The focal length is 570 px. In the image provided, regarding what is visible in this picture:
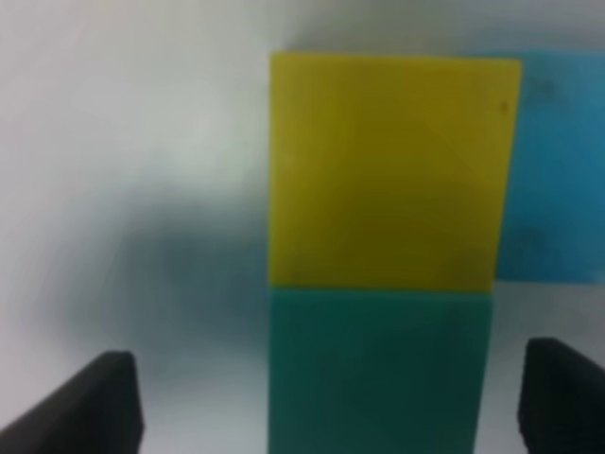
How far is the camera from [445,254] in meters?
0.105

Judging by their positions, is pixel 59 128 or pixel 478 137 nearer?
pixel 478 137

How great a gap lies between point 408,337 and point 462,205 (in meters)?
0.027

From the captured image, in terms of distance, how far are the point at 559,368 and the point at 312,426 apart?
4.7 centimetres

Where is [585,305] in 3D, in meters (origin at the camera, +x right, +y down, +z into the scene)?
(0.070, 0.019, 0.145)

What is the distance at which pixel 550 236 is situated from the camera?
138mm

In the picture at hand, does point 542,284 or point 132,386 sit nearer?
point 132,386

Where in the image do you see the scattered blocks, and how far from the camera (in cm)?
(383, 254), 10.5 cm

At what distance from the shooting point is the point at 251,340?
0.145 meters

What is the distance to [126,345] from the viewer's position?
5.71 inches

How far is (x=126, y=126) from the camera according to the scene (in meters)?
0.132

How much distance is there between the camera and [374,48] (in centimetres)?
12.9

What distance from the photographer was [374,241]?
0.104m

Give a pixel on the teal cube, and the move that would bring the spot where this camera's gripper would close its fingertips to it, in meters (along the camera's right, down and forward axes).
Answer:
[378,375], offset (0.012, -0.001, -0.008)

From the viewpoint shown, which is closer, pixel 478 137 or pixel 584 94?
pixel 478 137

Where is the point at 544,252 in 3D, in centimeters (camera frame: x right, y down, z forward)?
(5.7, 0.6, 13.9)

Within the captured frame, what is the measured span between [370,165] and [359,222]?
0.034ft

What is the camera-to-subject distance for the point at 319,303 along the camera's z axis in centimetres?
10.8

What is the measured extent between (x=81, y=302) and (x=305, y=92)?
3.20 inches
